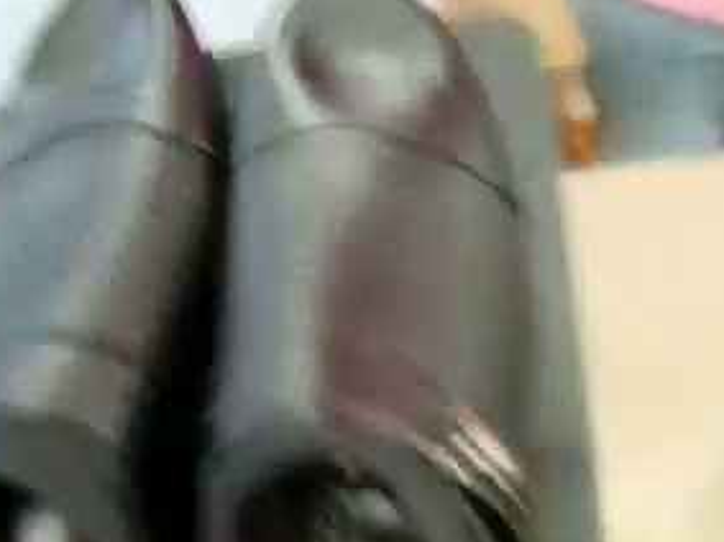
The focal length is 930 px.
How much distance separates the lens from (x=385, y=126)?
0.258m

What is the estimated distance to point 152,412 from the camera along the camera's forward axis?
22.5 cm

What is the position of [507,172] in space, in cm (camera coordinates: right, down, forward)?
(4.4, -3.1, 28.1)

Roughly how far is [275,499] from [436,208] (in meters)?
0.088

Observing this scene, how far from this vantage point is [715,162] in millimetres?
397

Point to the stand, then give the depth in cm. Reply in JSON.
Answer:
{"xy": [566, 510], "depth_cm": 27.9}

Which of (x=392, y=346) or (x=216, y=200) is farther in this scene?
(x=216, y=200)

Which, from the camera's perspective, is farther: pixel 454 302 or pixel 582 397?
pixel 582 397

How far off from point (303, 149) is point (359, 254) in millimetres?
44

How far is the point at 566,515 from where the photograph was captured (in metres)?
0.279

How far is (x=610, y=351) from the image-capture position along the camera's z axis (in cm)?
37.2

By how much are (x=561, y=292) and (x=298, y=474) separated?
4.79 inches

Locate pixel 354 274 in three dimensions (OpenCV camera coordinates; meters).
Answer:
(-0.002, 0.001, 0.222)

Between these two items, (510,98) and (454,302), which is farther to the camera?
(510,98)

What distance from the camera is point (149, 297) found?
23.8 centimetres

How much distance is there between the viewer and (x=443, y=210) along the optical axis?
24.4 centimetres

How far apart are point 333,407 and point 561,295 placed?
11.8 centimetres

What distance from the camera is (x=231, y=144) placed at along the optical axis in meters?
0.278
